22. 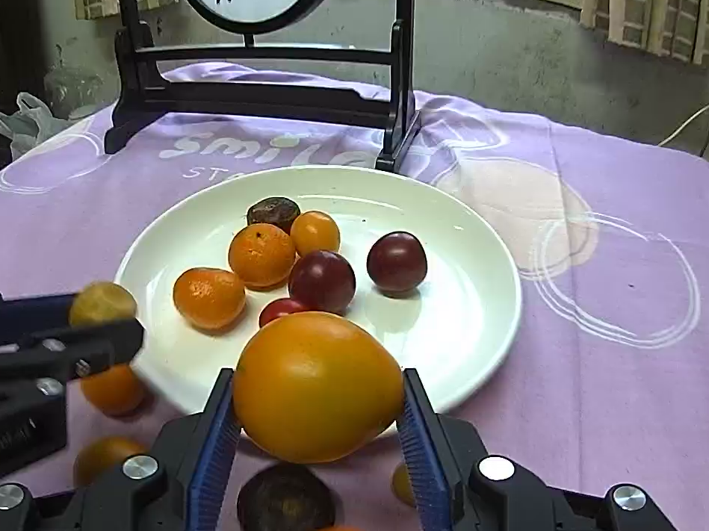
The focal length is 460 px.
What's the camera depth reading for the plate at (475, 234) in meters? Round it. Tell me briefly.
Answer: 0.31 meters, roughly.
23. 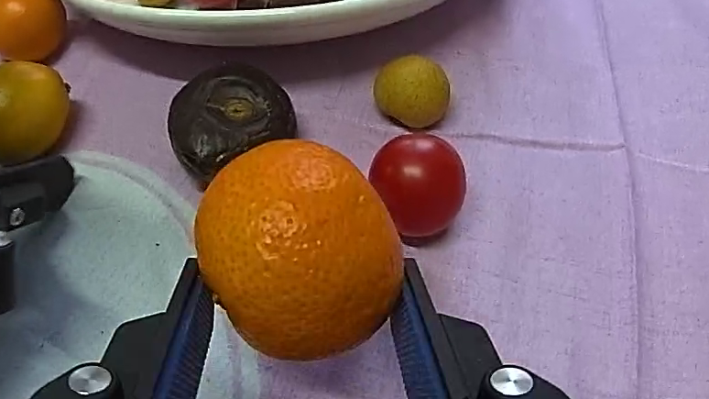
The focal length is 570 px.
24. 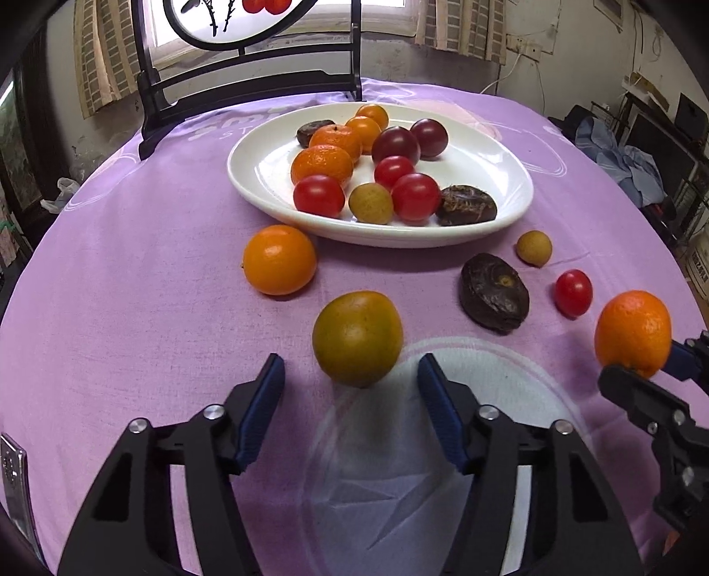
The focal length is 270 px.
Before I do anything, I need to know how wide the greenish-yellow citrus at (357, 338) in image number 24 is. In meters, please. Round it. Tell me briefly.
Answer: Just about 0.04 meters.
